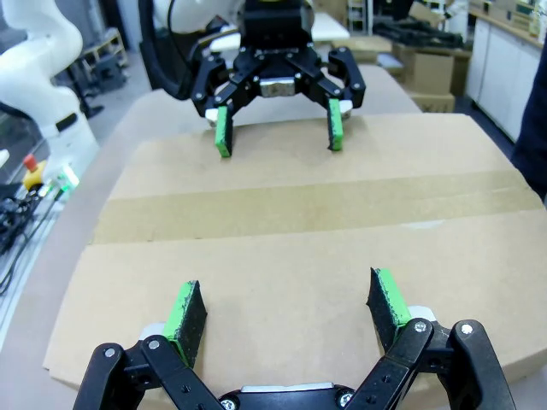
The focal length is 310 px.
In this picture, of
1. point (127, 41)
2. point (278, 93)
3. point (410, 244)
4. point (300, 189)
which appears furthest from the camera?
point (127, 41)

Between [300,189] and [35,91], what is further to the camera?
[35,91]

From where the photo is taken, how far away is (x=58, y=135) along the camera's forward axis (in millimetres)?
542

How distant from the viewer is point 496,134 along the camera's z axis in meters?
1.93

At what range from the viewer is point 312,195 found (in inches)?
8.06

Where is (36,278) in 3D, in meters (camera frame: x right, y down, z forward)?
(-0.303, 0.086, 0.309)

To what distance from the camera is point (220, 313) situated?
0.488ft

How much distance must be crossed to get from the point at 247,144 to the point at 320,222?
0.11 m

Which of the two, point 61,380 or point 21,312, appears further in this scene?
point 21,312

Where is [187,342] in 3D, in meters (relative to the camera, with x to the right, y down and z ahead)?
(-0.033, 0.050, 0.108)

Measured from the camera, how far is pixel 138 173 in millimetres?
244

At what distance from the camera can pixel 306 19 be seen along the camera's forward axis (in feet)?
0.77

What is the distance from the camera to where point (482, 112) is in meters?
2.15

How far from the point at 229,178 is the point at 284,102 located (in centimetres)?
37.5

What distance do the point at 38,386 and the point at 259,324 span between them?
0.26 m

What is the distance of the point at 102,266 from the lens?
0.571ft

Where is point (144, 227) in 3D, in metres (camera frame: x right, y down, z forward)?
(-0.087, 0.011, 0.197)

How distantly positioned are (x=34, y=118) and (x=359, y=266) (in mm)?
678

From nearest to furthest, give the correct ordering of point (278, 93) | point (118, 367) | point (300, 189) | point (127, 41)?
1. point (118, 367)
2. point (300, 189)
3. point (278, 93)
4. point (127, 41)

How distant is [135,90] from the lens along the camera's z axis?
10.216ft

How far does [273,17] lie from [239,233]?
0.589 feet

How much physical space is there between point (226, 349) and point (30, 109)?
0.64 meters

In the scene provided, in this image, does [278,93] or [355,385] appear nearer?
[355,385]
